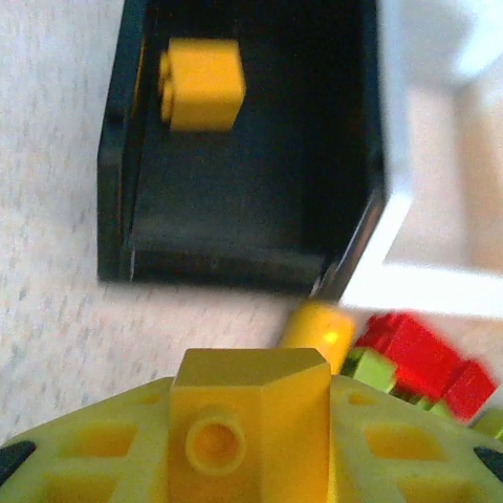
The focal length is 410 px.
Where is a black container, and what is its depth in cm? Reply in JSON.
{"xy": [270, 203], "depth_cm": 24.5}
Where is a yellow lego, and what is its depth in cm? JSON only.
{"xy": [200, 81], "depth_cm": 21.8}
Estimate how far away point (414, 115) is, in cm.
29.1
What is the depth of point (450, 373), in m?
0.216
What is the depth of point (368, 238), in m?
0.187
